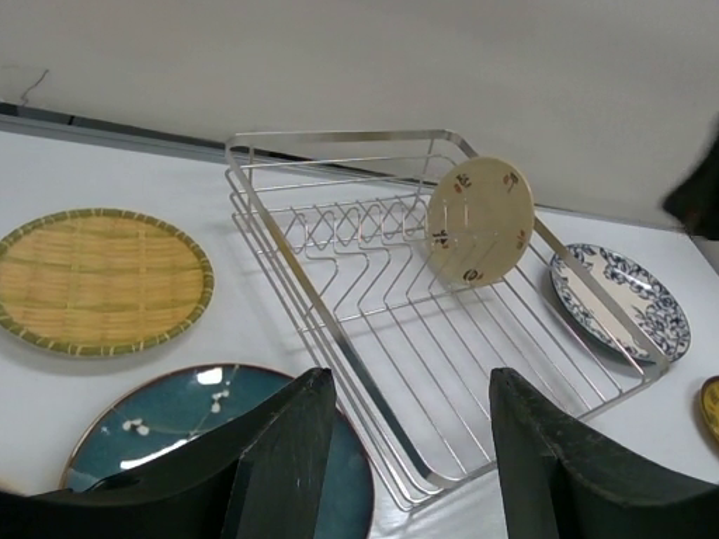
Operator: How far would the fingers have to move in a straight line to touch the round teal plate at [162, 423], in centimeters?
Robot: 34.5 cm
